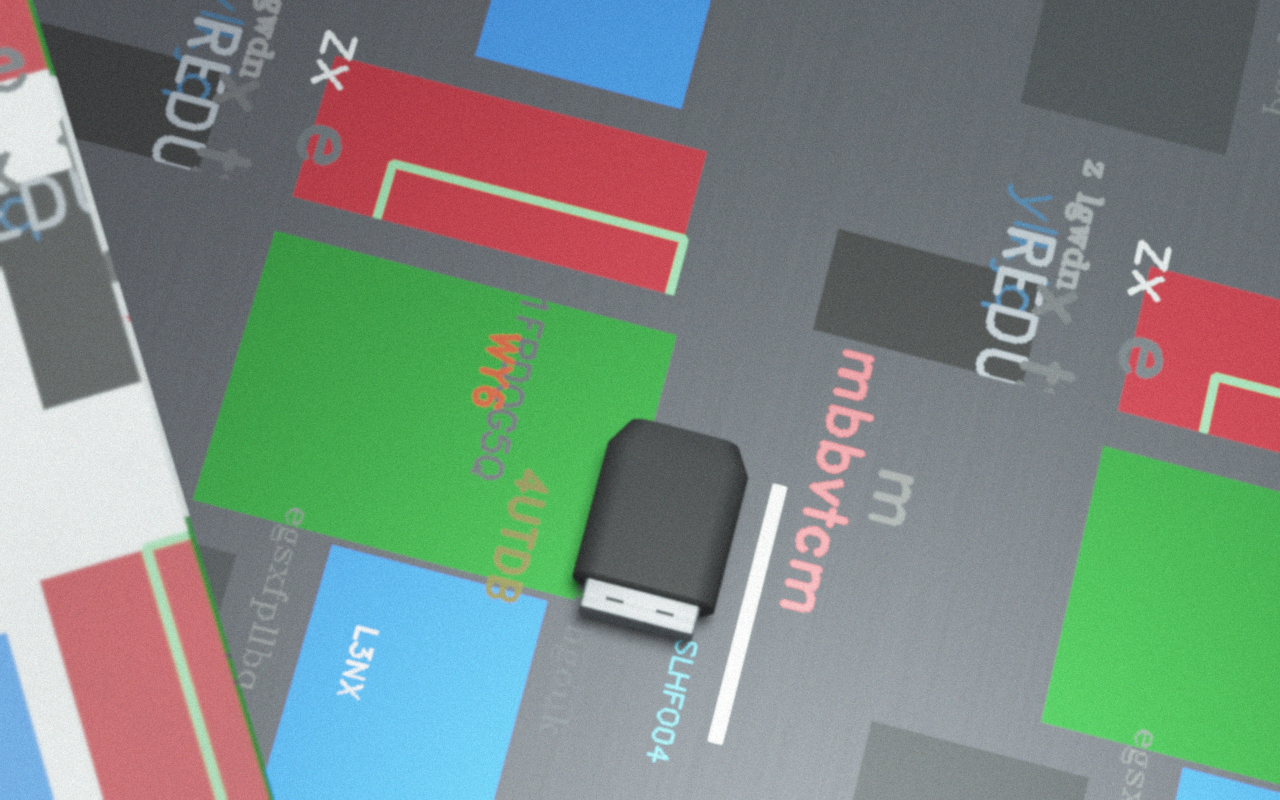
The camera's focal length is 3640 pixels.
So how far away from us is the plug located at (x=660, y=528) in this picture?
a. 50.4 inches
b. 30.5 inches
b
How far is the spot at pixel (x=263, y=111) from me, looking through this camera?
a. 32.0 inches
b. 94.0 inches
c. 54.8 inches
a
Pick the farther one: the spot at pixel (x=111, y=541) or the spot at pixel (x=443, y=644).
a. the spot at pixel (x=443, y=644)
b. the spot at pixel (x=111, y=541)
a
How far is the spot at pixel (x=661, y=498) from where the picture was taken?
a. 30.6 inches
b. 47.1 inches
a
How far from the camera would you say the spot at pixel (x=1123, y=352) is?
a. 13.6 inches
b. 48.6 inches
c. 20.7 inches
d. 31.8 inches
d
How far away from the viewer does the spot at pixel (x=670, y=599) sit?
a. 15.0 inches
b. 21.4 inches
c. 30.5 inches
c
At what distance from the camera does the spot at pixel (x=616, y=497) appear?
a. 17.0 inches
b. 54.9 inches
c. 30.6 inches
c
